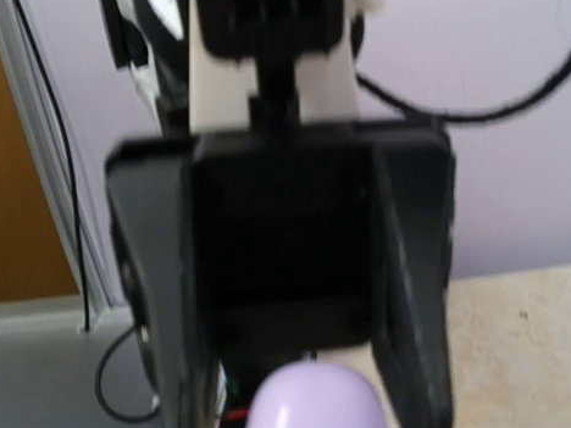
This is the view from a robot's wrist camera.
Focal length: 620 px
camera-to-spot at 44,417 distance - 626mm
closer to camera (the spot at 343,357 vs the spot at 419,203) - the spot at 419,203
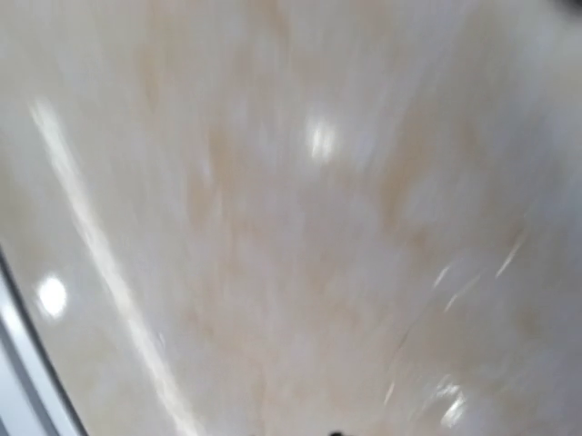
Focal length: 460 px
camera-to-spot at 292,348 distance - 238mm
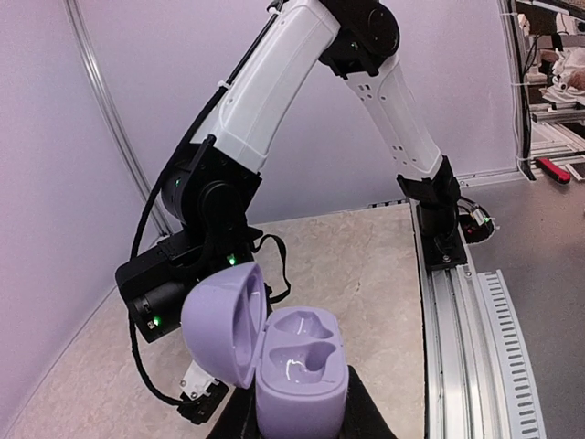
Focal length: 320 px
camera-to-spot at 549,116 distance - 824mm
